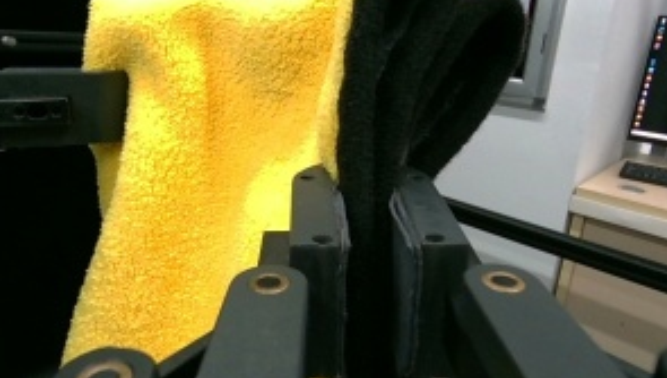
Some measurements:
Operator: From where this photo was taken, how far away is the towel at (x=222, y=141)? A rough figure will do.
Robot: 6 inches
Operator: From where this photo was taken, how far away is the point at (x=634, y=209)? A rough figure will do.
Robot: 45 inches
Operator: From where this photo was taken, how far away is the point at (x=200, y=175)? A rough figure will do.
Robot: 6 inches
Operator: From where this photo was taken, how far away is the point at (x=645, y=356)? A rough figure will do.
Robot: 49 inches
